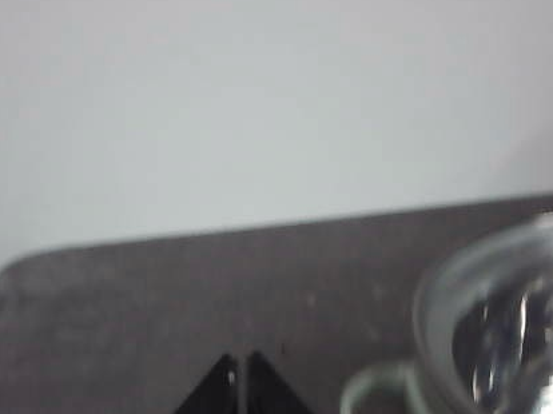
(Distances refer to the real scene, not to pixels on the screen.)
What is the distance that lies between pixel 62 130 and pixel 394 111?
40.3cm

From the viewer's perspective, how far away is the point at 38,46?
0.700 m

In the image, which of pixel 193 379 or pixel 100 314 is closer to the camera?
pixel 193 379

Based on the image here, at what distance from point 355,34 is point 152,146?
0.274 m

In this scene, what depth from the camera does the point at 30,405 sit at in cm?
49.1

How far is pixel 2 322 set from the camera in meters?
0.629

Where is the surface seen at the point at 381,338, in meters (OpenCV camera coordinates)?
(0.090, 0.114, 0.525)

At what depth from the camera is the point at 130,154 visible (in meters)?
0.749

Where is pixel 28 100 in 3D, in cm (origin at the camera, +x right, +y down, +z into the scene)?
(-29.7, -12.7, 72.1)

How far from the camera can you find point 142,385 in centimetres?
50.0

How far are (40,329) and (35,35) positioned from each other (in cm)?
33.6

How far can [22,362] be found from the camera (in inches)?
21.77

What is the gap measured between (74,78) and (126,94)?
2.47 inches

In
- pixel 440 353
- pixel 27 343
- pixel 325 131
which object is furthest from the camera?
pixel 325 131

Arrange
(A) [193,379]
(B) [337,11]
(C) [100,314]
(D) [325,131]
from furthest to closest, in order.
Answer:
(D) [325,131], (B) [337,11], (C) [100,314], (A) [193,379]

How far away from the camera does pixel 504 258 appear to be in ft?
1.090

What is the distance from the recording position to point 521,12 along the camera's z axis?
0.690m

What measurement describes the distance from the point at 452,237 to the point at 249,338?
283 millimetres

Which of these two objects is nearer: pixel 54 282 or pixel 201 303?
pixel 201 303

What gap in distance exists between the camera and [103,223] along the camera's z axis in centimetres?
78.1

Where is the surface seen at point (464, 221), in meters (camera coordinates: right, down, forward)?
(0.224, 0.017, 0.737)

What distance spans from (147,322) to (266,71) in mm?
319
